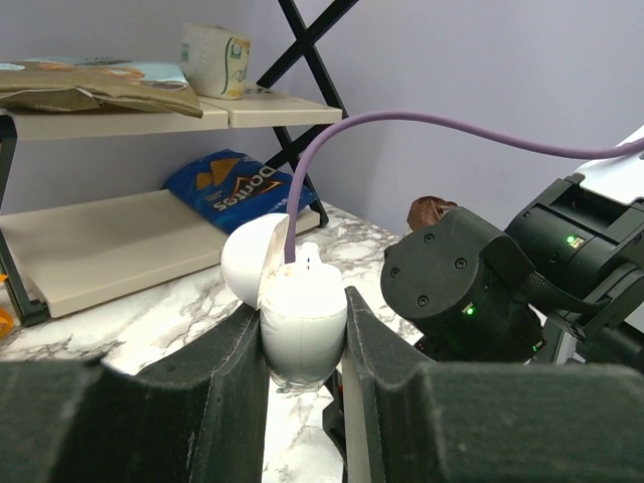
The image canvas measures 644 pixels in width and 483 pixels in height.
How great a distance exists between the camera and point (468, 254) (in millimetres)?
200

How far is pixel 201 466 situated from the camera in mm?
58

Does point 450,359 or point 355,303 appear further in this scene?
point 450,359

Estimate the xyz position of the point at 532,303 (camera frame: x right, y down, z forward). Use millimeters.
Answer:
(127, 35, 239)

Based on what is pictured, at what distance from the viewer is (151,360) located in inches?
16.78

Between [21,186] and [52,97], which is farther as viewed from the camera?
[21,186]

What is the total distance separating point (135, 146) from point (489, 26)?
650mm

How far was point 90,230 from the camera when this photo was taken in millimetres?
583

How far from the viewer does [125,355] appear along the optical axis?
425mm

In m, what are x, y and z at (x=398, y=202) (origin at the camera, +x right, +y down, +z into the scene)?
(0.162, -0.095, 0.859)

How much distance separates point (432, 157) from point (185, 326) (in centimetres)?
56.4

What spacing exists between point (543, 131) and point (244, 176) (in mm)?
530

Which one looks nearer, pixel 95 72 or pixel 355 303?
pixel 355 303

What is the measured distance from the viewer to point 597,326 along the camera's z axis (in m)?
0.228

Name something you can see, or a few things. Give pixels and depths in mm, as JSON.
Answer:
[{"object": "white charging case", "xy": [303, 326], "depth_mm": 98}]

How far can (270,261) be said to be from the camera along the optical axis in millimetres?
109

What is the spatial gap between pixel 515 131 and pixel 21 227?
79.7cm

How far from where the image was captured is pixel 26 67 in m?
0.355
